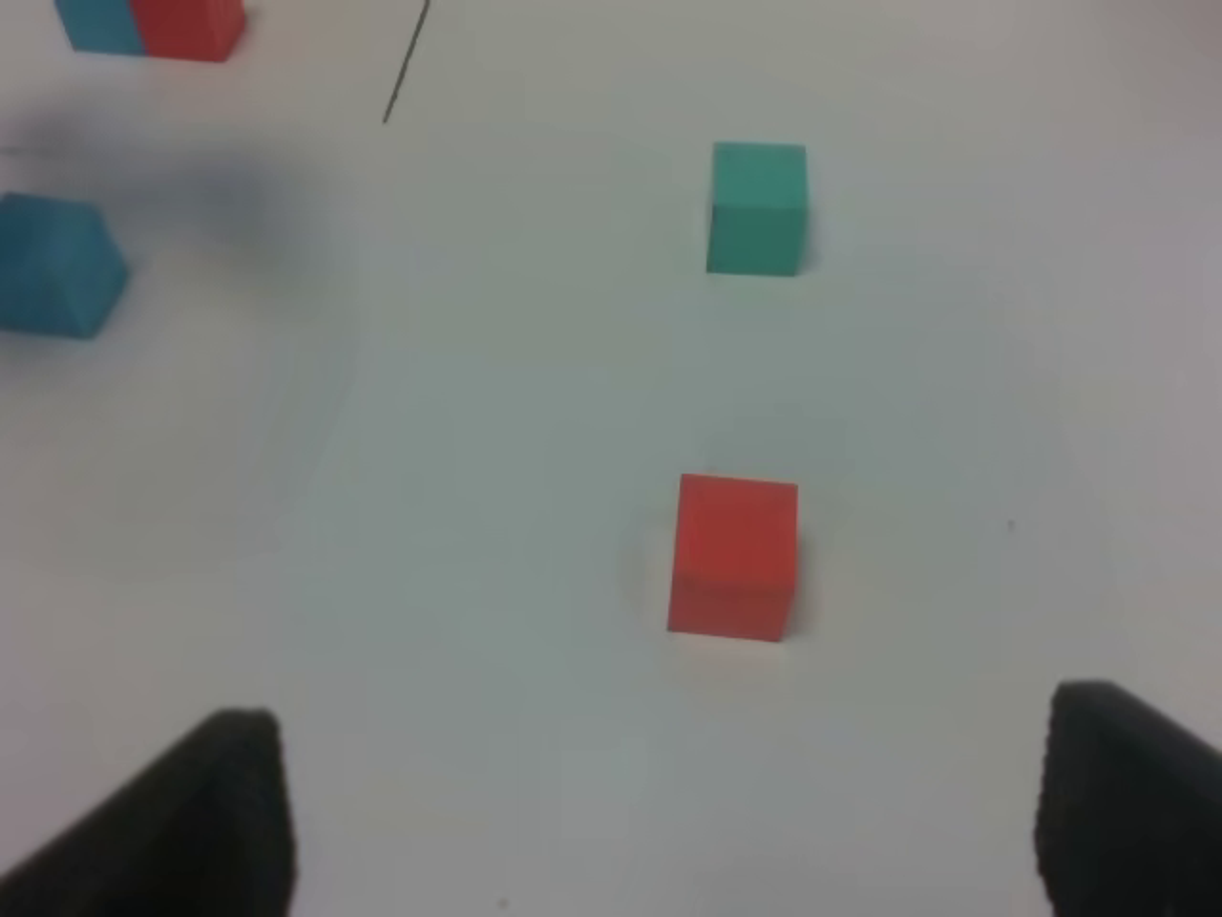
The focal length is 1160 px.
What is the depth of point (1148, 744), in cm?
10.0
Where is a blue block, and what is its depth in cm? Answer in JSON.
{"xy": [58, 264], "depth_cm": 46.0}
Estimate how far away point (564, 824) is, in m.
0.363
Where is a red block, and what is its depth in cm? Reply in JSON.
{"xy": [736, 554], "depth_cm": 37.7}
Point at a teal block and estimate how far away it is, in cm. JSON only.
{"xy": [758, 209], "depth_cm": 49.3}
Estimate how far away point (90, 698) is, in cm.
38.6
